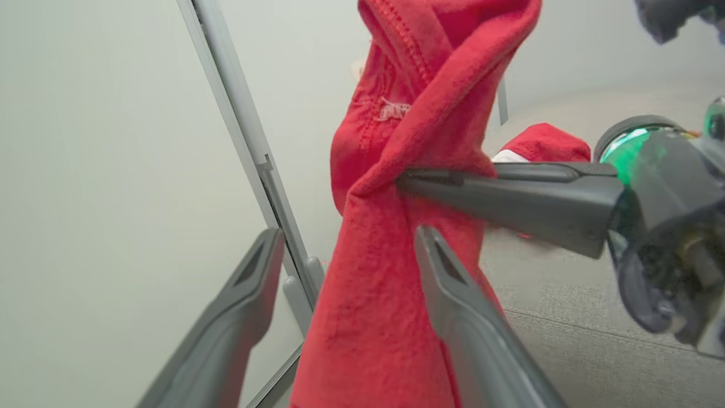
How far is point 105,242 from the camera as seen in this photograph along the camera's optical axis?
47.4 centimetres

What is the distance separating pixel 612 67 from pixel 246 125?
3.761 feet

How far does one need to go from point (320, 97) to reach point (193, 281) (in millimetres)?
487

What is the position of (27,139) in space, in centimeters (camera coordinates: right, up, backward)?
(-41.4, 8.0, -40.5)

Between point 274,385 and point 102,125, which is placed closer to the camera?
point 102,125

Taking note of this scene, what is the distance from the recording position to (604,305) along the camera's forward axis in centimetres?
33.1

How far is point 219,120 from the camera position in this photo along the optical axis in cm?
61.6

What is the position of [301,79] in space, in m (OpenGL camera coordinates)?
(-0.134, 0.276, -0.767)

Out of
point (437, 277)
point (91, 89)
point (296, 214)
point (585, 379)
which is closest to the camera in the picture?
point (437, 277)

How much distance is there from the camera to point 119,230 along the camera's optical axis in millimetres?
490

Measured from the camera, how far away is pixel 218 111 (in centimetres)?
61.6

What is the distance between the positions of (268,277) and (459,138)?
0.09 metres

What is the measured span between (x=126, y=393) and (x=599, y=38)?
1497 mm

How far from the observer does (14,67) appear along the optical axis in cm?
39.3

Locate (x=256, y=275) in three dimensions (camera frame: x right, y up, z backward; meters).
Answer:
(-0.027, -0.018, -0.087)

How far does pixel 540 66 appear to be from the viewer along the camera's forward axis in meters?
1.27

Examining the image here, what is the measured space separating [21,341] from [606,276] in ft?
2.25

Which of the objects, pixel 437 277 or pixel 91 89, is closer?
pixel 437 277

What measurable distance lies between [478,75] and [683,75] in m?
1.27

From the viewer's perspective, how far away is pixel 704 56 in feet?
3.01

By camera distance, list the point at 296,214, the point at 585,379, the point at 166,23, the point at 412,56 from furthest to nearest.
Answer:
the point at 296,214 → the point at 166,23 → the point at 585,379 → the point at 412,56

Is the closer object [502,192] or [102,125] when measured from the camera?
[502,192]

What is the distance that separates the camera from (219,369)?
0.07m
